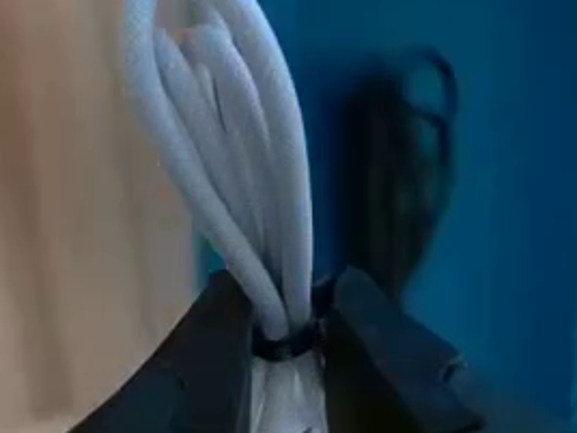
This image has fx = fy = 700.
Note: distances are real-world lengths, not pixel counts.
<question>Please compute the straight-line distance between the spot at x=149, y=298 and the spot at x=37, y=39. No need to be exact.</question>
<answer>0.08 meters</answer>
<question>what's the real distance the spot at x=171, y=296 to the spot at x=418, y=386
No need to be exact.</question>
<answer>0.15 meters</answer>
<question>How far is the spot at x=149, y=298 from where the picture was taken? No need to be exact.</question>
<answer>0.21 meters</answer>
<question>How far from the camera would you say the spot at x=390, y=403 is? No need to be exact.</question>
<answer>0.07 meters</answer>
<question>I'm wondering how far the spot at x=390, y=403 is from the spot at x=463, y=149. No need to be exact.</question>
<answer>0.20 meters</answer>
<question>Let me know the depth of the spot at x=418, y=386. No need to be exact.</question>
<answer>0.07 meters</answer>
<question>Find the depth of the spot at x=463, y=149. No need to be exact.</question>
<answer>0.26 meters</answer>
